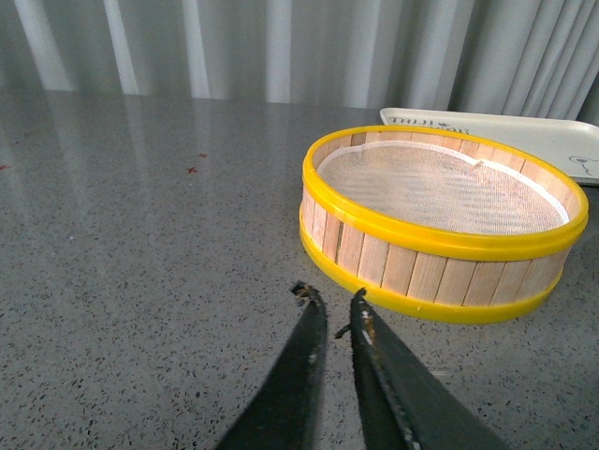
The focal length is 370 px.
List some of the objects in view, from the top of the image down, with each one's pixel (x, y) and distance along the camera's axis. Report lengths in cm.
- white rectangular tray: [571, 146], 60.3 cm
- yellow rimmed wooden tray: [416, 270], 23.7 cm

